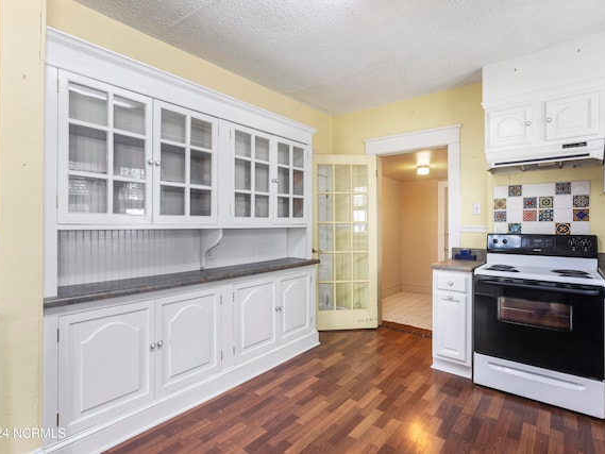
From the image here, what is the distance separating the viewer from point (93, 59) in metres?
1.81

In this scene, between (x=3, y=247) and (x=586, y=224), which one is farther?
(x=586, y=224)

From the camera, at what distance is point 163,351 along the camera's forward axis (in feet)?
6.73

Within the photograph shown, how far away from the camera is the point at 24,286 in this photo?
1552 mm

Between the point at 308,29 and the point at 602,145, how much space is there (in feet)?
7.28

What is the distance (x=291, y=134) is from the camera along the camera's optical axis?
3.05 meters

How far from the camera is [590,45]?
7.51 ft

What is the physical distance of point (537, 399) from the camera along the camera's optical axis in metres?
2.18

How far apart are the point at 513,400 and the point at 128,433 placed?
2497 mm

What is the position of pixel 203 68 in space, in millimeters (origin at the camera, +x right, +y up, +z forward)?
(-833, 1341, 2762)

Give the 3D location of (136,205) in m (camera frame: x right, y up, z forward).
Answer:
(-1.03, 0.13, 2.04)

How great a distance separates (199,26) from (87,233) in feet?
5.20

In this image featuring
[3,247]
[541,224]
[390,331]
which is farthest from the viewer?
[390,331]

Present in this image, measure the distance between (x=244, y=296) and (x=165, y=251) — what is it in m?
0.68

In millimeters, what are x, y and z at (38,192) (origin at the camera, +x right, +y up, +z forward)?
(-1278, 166, 1606)

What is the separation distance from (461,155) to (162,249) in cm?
285

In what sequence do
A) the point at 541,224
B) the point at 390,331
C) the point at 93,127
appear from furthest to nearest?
the point at 390,331, the point at 541,224, the point at 93,127

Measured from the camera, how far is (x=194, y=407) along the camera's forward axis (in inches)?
85.5

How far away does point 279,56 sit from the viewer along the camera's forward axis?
8.78ft

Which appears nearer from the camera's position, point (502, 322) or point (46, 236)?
point (46, 236)

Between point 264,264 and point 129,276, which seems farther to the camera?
point 264,264

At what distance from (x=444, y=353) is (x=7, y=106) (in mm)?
3182

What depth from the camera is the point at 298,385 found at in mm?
2457
